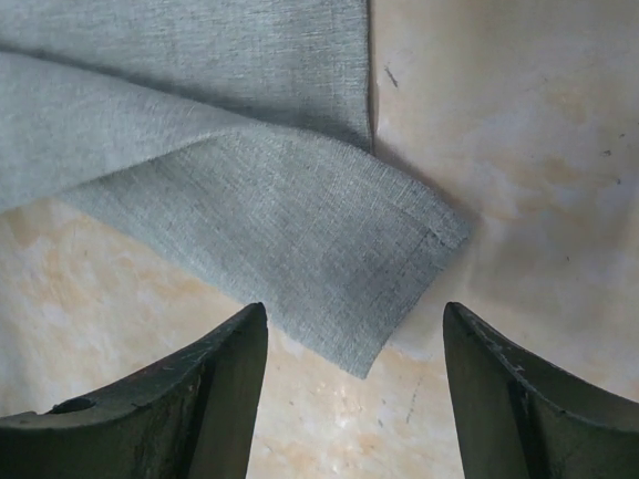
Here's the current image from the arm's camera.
If I'm looking through this camera, how far away is the point at (346, 59), in m?

The point at (346, 59) appears at a camera distance of 0.155 metres.

Tell me how far into the scene the point at (198, 298) sits, measured from the camera. Use m.

Looking through the camera, the point at (198, 298) is about 0.242 metres away.

Give the 3D distance separating the point at (264, 37) and the point at (614, 381). Use m.

The straight-line distance between the point at (264, 37) and the point at (614, 381) is 0.162 metres.

Along the viewing direction, how far away is the point at (269, 416), in m?

Judging by eye, the point at (269, 416) is 0.241 metres from the camera.

The point at (264, 37) vs the point at (630, 151): is the first one farther from the camera?

yes

